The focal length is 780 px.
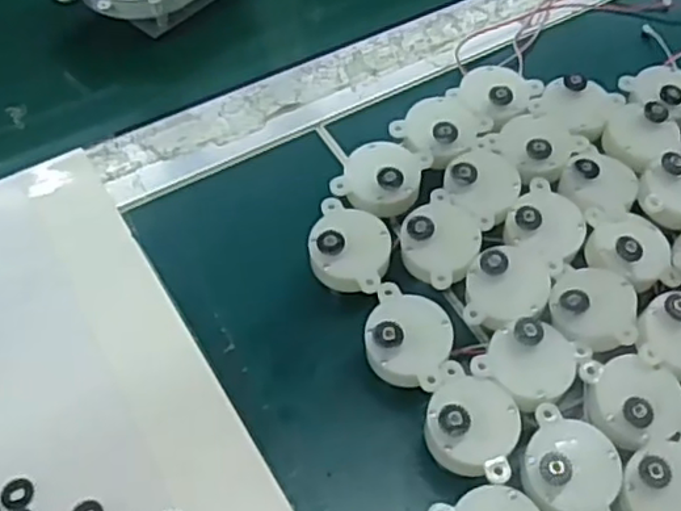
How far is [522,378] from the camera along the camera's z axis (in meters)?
0.277

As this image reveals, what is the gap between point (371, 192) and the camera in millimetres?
320

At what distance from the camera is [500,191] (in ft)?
1.058

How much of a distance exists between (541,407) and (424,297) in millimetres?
59

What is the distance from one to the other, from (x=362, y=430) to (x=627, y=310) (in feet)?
0.356

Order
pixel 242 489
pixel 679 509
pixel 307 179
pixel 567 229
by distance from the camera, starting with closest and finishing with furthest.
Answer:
pixel 679 509, pixel 242 489, pixel 567 229, pixel 307 179

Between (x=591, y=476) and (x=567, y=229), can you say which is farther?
(x=567, y=229)

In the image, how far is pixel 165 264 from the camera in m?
0.333

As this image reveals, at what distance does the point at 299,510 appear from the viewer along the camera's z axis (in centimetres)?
27.8

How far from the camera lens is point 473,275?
0.988 feet

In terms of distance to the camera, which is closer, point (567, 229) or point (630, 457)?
point (630, 457)

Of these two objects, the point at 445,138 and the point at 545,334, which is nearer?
the point at 545,334

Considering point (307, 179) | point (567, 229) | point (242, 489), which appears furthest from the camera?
point (307, 179)

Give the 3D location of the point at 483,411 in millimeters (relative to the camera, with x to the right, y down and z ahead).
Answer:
(50, 54, 272)

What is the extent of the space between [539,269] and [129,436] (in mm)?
166

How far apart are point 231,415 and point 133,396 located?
0.038 metres

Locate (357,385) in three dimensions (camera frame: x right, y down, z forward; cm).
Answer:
(0.7, 5.0, 30.3)

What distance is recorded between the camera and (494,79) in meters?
0.357

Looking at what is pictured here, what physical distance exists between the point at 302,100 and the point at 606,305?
180 millimetres

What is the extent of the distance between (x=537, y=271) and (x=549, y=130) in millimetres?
74

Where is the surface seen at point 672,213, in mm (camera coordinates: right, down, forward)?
(137, -17, 312)

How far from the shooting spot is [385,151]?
0.333 metres

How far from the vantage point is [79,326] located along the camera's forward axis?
1.031ft
